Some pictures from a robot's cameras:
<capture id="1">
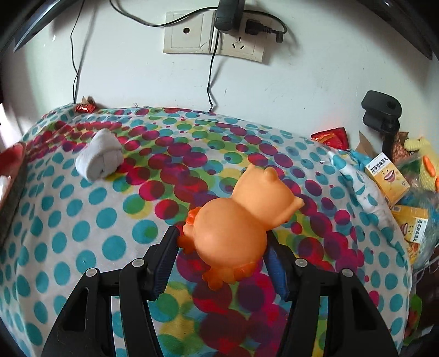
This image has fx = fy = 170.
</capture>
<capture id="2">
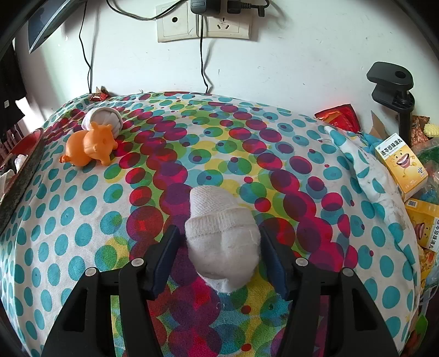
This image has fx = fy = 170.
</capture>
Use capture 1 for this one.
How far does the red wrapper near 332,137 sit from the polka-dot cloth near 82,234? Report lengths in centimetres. It's about 41.3 cm.
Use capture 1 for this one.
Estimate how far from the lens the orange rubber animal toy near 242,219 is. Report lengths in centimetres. It's 8.6 cm away.
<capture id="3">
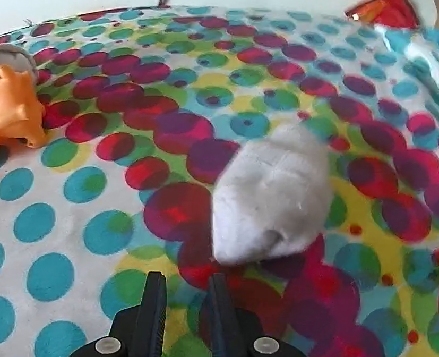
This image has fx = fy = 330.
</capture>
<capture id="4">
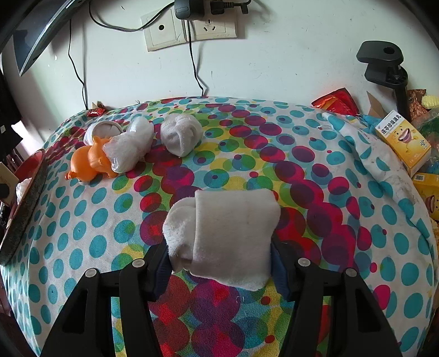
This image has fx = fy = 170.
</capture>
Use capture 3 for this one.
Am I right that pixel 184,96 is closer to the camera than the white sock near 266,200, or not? no
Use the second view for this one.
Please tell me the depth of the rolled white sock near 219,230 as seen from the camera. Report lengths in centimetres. I'd estimate 9.2 cm.
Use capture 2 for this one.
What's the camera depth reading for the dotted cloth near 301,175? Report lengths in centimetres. Around 16.4 cm.
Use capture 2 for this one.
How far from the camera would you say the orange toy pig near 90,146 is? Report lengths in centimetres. It's about 14.7 cm away.
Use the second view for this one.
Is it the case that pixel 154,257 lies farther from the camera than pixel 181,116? no
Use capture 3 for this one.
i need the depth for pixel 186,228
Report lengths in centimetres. 14.9 cm.
